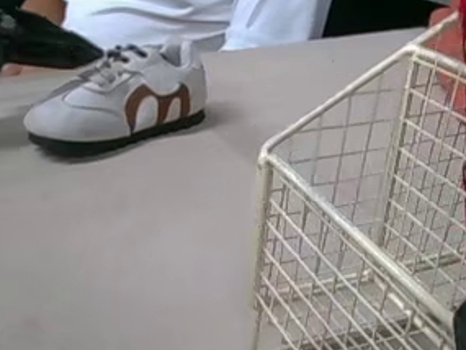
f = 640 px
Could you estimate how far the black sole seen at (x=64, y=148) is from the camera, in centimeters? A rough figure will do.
I'd estimate 49 cm.
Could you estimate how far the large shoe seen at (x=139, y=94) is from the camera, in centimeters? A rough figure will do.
I'd estimate 49 cm.
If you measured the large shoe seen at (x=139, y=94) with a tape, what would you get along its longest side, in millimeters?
Somewhere around 144 mm.
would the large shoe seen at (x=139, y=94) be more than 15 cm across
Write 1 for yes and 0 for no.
0
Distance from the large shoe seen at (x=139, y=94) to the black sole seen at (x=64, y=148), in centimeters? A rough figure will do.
It comes to 7 cm.
